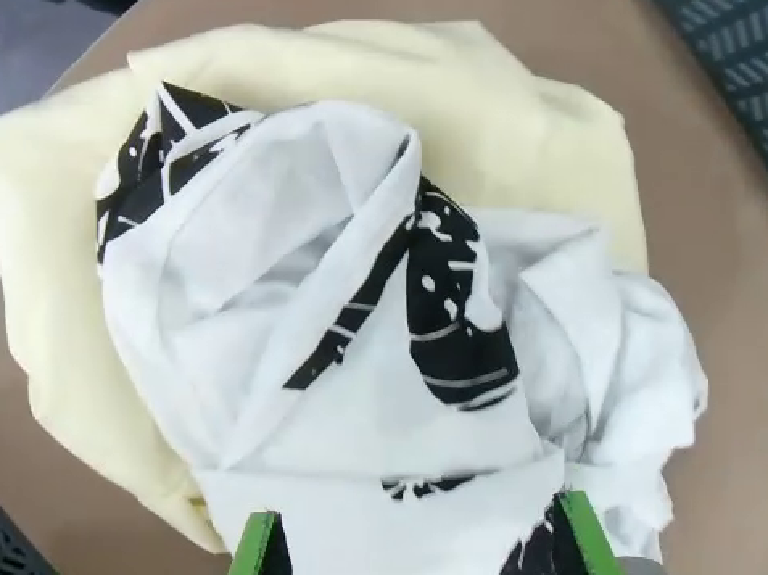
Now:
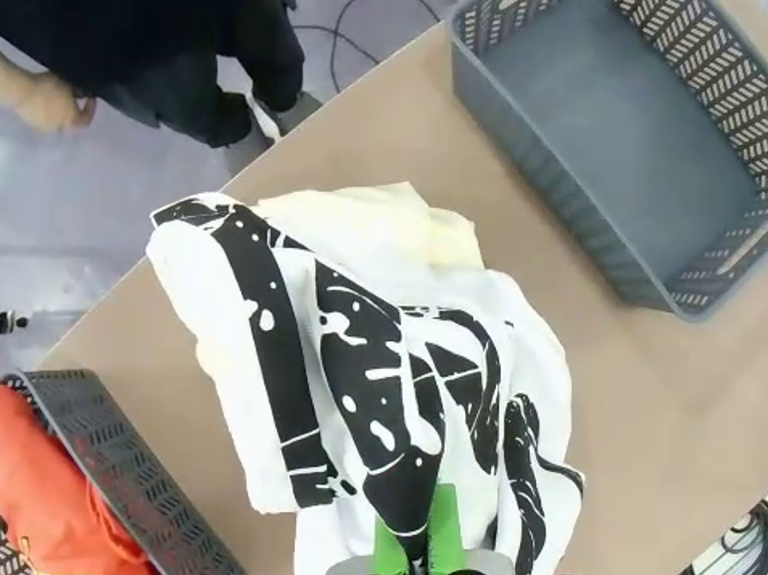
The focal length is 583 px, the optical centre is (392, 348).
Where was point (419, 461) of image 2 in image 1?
moved
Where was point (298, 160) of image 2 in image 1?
out of view
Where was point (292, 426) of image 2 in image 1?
moved
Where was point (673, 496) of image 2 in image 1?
out of view
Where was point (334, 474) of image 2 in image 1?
moved
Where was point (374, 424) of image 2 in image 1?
moved
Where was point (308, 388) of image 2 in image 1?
moved
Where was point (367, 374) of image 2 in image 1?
moved
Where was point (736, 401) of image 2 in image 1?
out of view
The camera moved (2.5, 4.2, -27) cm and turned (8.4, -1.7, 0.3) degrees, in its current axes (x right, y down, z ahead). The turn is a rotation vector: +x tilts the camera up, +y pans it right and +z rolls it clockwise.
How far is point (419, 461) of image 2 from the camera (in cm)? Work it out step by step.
In image 1: it moved, so can't triangulate
Depth by eye ≈ 12.5 cm
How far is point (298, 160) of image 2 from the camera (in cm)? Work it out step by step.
In image 1: out of view, so can't triangulate
Depth by eye ≈ 52.1 cm
